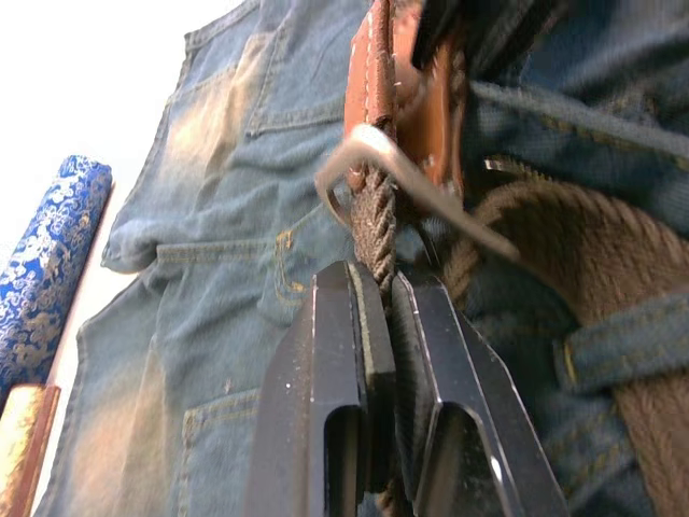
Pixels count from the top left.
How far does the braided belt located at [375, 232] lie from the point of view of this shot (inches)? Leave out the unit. 3.5
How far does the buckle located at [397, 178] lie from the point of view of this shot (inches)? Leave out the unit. 3.4
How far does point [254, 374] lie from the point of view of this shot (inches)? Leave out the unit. 7.9
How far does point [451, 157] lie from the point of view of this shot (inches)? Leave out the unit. 3.7
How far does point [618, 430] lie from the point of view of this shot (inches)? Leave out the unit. 3.4
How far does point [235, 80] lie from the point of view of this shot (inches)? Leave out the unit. 13.8
